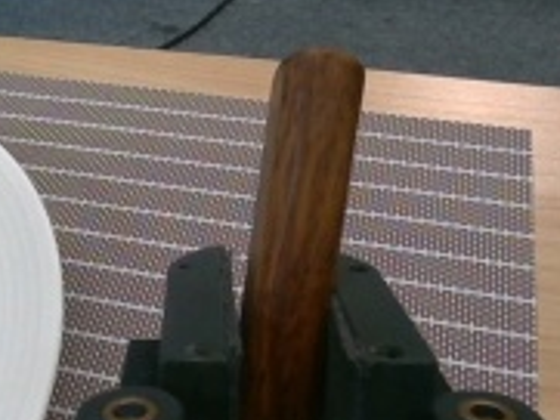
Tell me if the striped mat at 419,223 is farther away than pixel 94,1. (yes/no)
no
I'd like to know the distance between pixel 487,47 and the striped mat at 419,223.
approx. 1.211 meters
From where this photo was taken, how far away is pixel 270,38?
approx. 1.371 meters
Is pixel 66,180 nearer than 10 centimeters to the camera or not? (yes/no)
no
